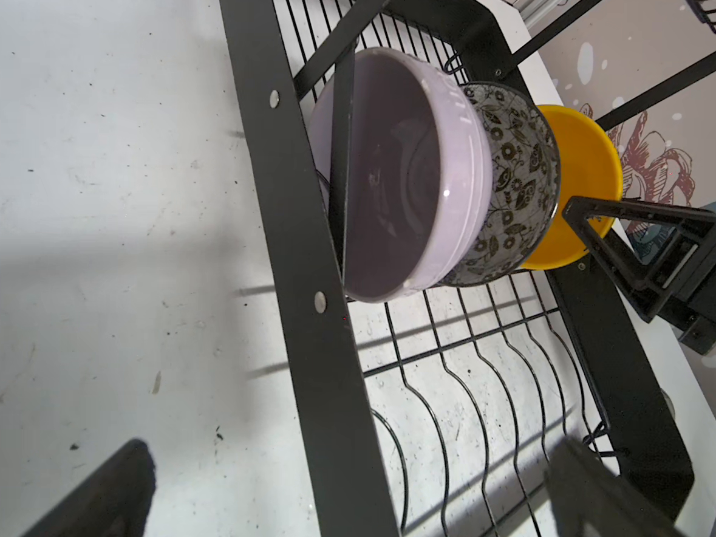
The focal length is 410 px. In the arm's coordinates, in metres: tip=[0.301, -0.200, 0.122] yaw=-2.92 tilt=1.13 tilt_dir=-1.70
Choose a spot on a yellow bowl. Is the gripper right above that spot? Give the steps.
Yellow bowl: pixel (591, 166)
Spot straight below the gripper: (189, 477)
Gap right in the image ≈ 0.218 m
Gap up in the image ≈ 0.179 m
Image right, in the arm's axes = (cos(yaw), sin(yaw)) = (cos(-2.92), sin(-2.92)) = (-0.976, -0.220)
Image up, in the arm's axes = (-sin(yaw), cos(yaw)) = (0.220, -0.976)
Move = gap right × image right + gap up × image up = 0.218 × (-0.976, -0.220) + 0.179 × (0.220, -0.976) = (-0.173, -0.223) m
Goal = tip + move = (0.301, -0.200) + (-0.173, -0.223) = (0.128, -0.423) m
Distance to move = √((-0.173)² + (-0.223)²) = 0.282 m
Lined up (within 0.02 m)? 0.282 ≥ 0.02, so no
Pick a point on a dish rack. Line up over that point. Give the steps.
Dish rack: pixel (442, 381)
Spot straight below the gripper: (189, 477)
Gap right in the image ≈ 0.151 m
Gap up in the image ≈ 0.051 m
Image right, in the arm's axes = (cos(yaw), sin(yaw)) = (cos(-2.92), sin(-2.92)) = (-0.976, -0.220)
Image up, in the arm's axes = (-sin(yaw), cos(yaw)) = (0.220, -0.976)
Move = gap right × image right + gap up × image up = 0.151 × (-0.976, -0.220) + 0.051 × (0.220, -0.976) = (-0.136, -0.083) m
Goal = tip + move = (0.301, -0.200) + (-0.136, -0.083) = (0.165, -0.283) m
Distance to move = √((-0.136)² + (-0.083)²) = 0.159 m
Lined up to begin with (within 0.02 m)? 0.159 ≥ 0.02, so no
